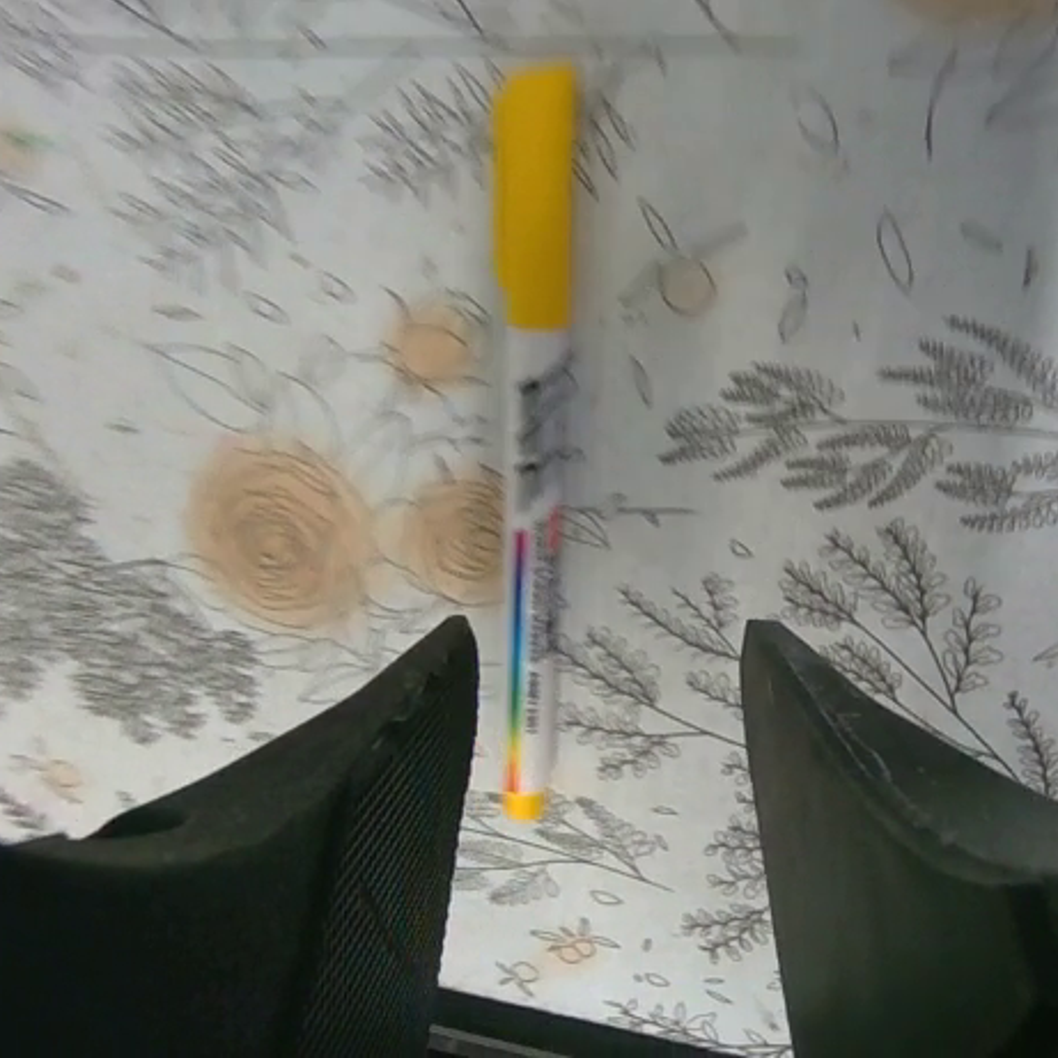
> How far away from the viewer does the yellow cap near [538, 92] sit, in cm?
I'd estimate 16.0 centimetres.
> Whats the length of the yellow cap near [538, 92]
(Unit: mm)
around 42 millimetres
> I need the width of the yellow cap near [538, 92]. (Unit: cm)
Best guess: 1.2 centimetres.
